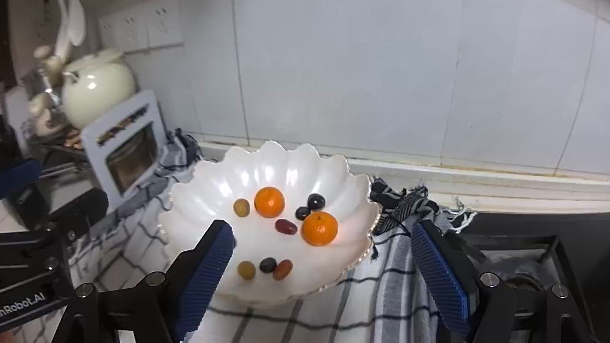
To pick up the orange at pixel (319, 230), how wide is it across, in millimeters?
Approx. 45 mm
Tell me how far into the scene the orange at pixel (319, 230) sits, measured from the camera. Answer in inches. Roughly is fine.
Approx. 13 in
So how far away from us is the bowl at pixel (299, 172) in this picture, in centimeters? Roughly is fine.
Approx. 44 cm
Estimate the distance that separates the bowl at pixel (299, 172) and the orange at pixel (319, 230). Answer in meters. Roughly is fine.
Approx. 0.13 m
